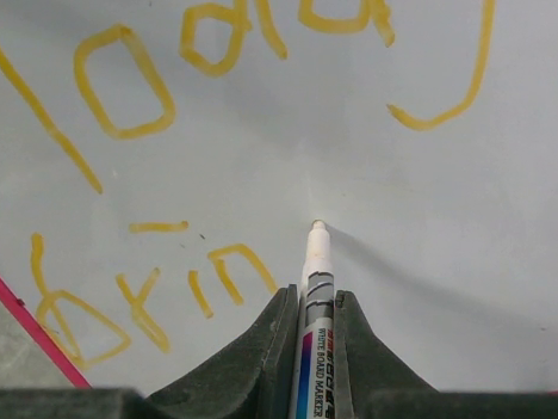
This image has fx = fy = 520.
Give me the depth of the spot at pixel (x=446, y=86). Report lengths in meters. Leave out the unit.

0.158

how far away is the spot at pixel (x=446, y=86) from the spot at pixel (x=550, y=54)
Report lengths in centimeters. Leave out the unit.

3.2

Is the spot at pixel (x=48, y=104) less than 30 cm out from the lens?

Yes

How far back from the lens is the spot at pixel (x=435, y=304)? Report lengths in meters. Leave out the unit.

0.213

